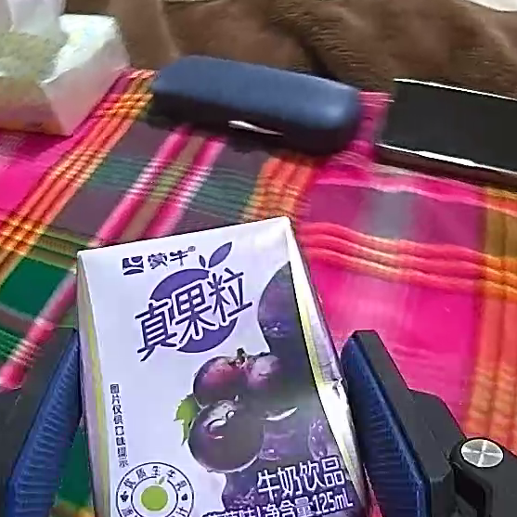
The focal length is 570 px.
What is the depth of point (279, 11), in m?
0.555
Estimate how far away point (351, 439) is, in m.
0.100
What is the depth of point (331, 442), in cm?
10.0
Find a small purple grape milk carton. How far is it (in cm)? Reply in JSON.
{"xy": [213, 392], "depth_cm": 10.9}
